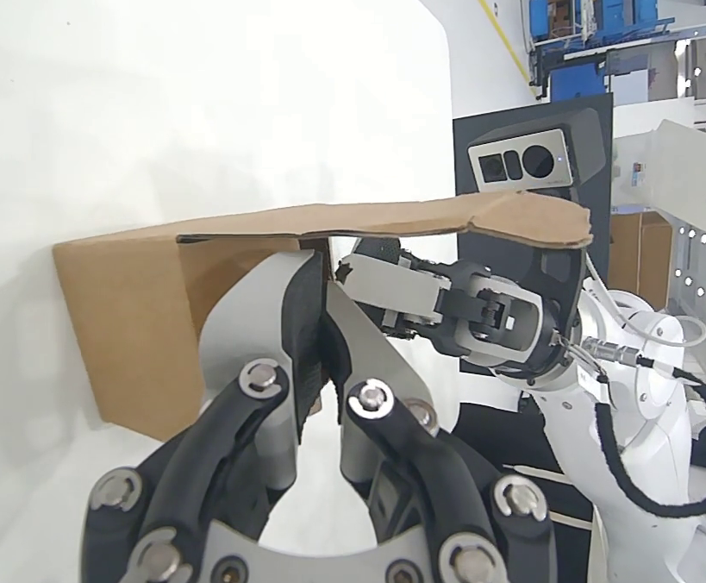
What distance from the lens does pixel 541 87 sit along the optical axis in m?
6.37

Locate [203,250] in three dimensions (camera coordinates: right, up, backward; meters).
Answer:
(-0.044, 0.012, -0.117)

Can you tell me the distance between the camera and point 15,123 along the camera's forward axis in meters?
0.14

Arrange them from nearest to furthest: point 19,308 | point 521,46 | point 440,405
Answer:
1. point 19,308
2. point 440,405
3. point 521,46

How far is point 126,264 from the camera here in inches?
5.37

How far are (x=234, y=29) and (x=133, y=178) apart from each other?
12.2cm

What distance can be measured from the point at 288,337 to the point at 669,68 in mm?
8302

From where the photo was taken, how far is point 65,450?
16.0cm

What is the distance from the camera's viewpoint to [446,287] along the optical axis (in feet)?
0.66

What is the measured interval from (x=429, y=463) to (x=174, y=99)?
0.21 metres

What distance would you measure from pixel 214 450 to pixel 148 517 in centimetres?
1.4

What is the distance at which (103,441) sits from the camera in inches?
6.89

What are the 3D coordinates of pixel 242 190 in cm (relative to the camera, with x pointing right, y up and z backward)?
(-6.9, 6.3, -25.2)

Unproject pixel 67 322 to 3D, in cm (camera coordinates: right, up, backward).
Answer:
(-12.0, -1.3, -16.1)

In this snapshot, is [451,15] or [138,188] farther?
[451,15]

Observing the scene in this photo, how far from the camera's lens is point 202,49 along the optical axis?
219mm

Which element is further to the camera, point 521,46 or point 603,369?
point 521,46

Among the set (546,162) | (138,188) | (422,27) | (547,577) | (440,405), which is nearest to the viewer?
(547,577)

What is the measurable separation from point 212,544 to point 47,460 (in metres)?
0.14

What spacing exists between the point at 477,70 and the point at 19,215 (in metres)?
4.12

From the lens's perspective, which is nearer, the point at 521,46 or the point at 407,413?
the point at 407,413

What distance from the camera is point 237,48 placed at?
0.795ft

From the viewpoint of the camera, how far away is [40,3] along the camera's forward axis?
147 millimetres
